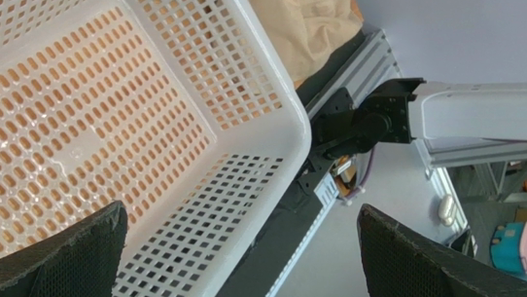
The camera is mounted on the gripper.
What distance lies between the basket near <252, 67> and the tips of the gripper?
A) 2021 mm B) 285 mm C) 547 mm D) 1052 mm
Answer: B) 285 mm
